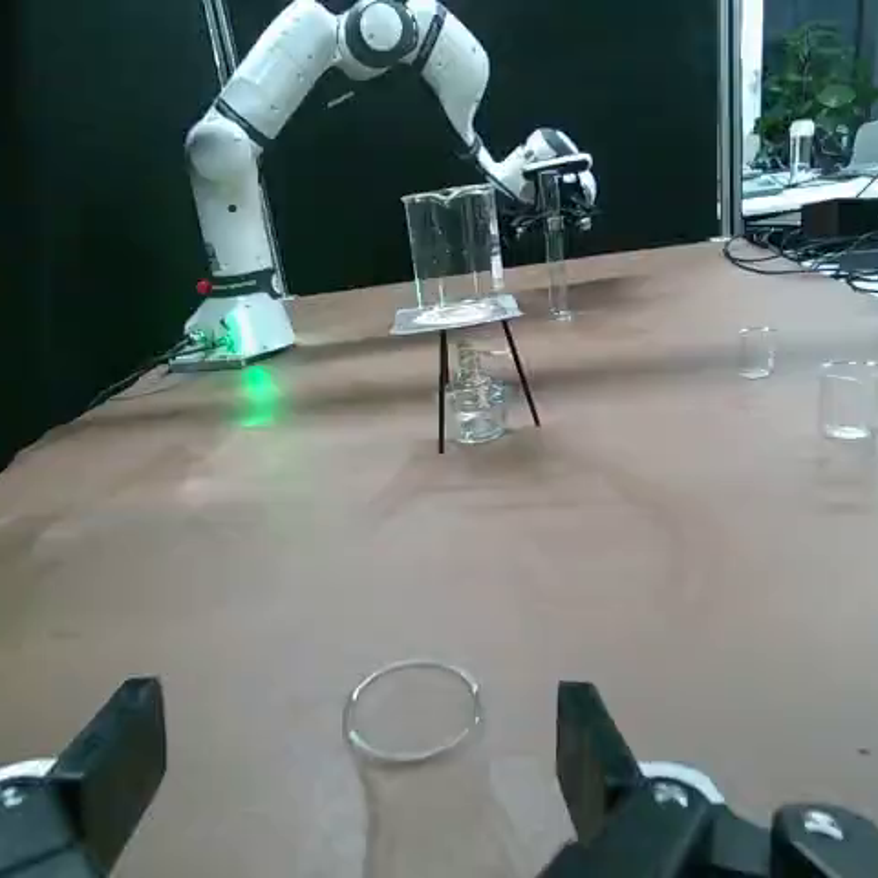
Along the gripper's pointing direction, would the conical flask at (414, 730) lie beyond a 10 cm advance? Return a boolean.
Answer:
True
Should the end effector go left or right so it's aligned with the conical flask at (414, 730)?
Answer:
Right.
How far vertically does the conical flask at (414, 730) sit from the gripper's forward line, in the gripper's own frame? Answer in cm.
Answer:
12.0 cm down.
